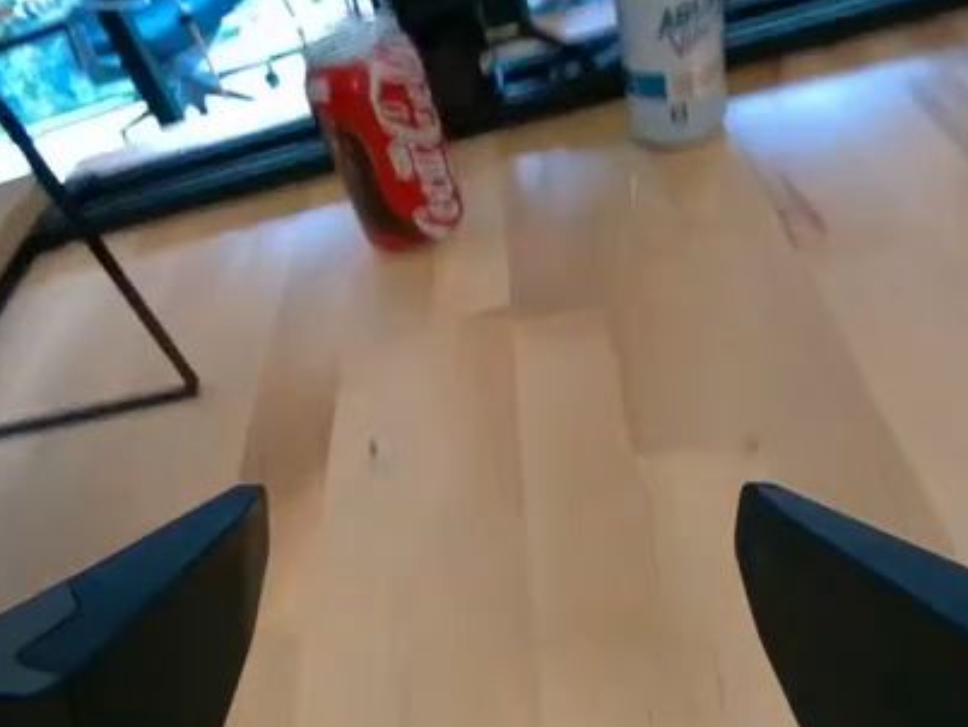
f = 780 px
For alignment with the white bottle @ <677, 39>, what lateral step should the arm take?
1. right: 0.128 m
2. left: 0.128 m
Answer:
1
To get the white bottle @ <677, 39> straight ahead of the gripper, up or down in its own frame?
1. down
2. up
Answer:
2
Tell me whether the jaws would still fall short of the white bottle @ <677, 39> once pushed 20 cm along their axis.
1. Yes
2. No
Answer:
1
